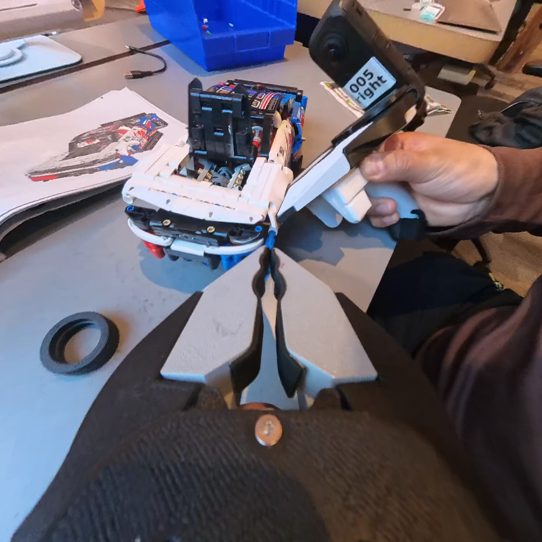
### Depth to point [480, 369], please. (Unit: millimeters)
204 mm.

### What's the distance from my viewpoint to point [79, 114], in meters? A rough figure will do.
0.32 m.

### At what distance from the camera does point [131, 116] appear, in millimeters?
327 mm.

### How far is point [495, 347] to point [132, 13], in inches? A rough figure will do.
141 in.

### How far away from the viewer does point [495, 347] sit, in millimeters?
207 mm.

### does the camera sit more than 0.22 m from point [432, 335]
Yep.

